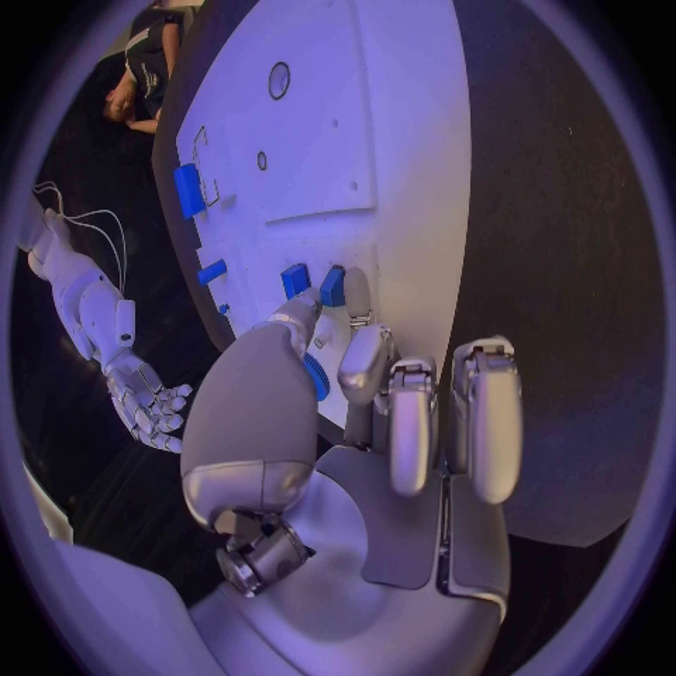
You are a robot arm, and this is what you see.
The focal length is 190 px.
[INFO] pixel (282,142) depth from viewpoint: 10.2 centimeters
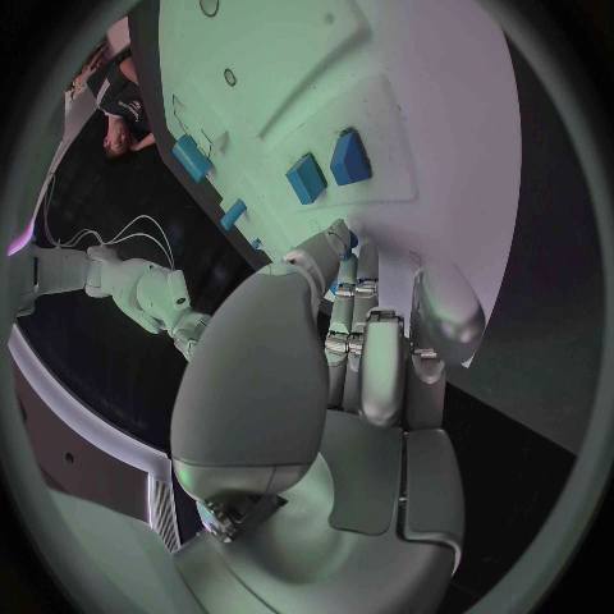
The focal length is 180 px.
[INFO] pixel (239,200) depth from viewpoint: 20.2 centimeters
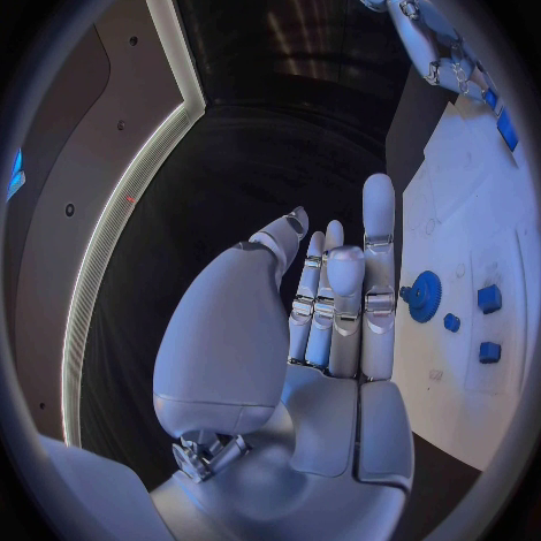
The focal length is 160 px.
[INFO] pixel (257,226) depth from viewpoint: 71.8 centimeters
